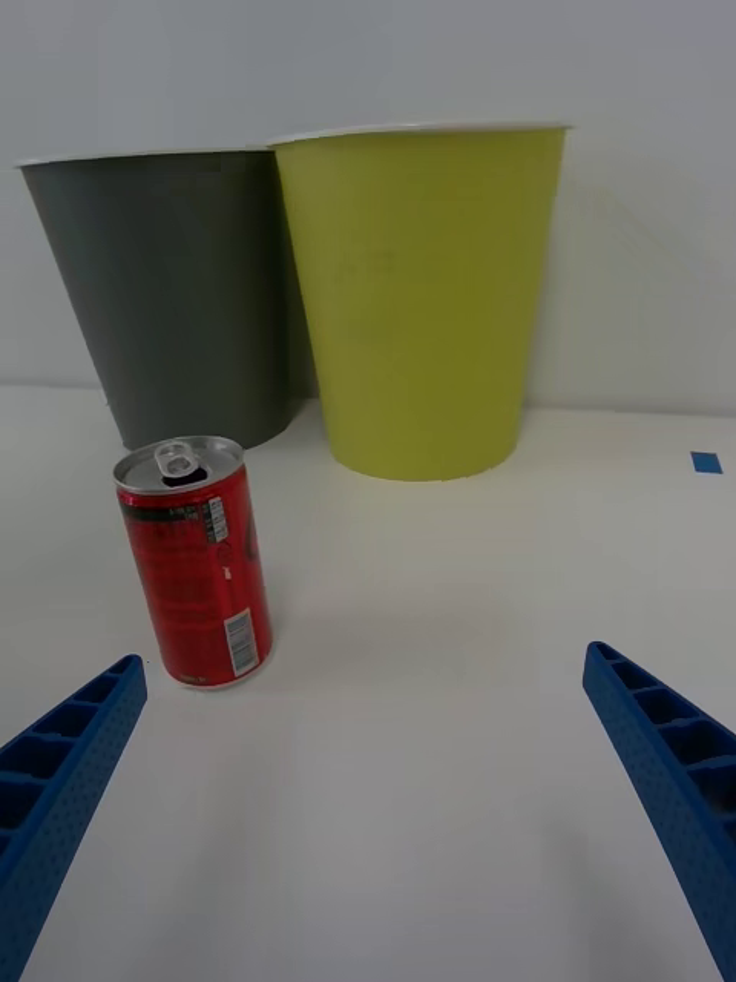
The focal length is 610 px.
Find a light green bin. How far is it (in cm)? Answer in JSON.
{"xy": [422, 293], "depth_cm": 37.6}
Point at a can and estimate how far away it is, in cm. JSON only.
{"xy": [193, 560], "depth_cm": 23.7}
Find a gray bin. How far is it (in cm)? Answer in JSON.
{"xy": [170, 293], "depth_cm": 43.6}
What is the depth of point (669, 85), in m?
0.429
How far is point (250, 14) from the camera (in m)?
0.497
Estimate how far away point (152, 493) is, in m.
0.224
